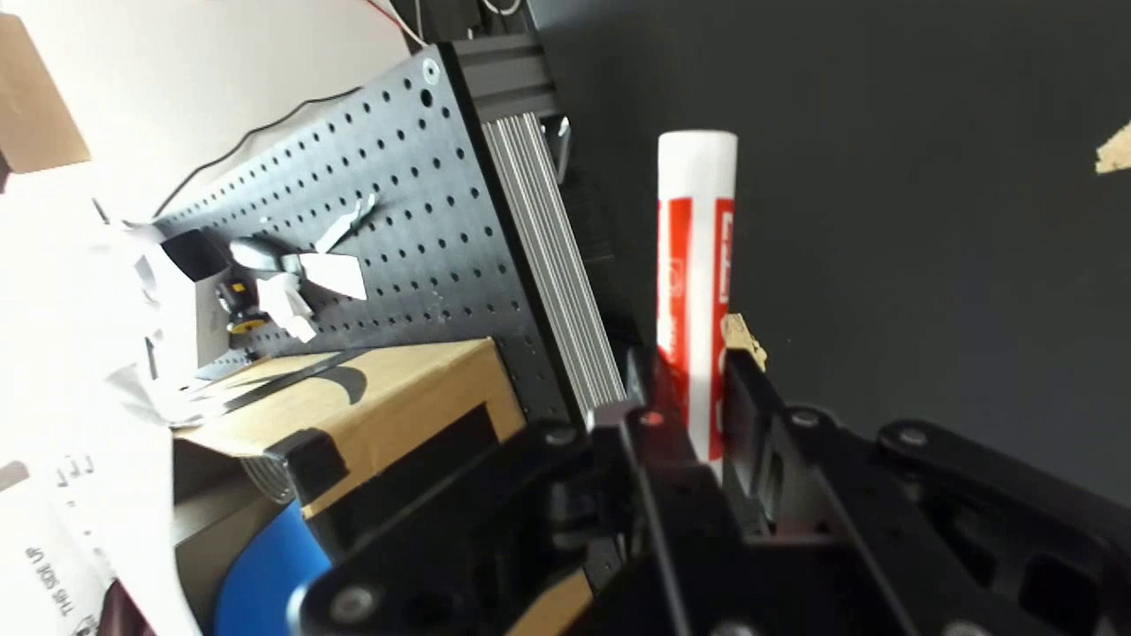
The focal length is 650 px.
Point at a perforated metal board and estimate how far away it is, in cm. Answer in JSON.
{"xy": [394, 147], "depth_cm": 41.9}
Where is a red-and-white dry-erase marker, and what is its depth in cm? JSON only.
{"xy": [696, 151], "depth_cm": 14.4}
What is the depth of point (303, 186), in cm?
50.3
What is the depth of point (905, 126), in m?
0.32
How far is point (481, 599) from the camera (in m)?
0.09
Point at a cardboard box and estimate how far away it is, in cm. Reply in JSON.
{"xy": [41, 140], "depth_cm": 85.2}
